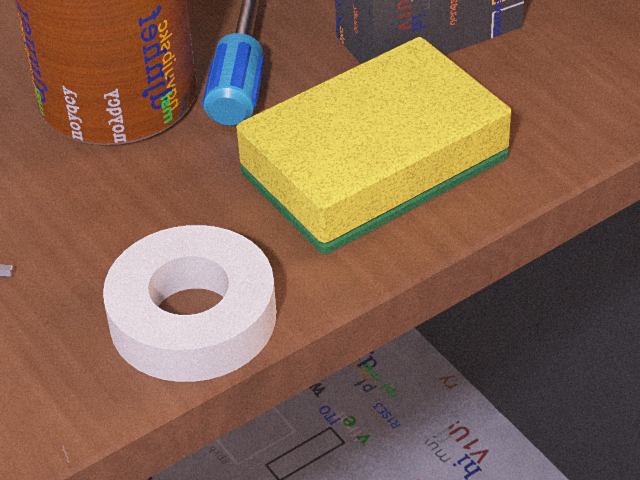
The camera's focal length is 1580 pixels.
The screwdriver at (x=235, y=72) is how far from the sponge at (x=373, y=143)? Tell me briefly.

That's roughly 0.083 meters.

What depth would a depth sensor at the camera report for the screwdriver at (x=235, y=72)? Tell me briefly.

Maybe 0.709 meters.

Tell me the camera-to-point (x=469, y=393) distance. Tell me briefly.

Depth: 1.617 meters.

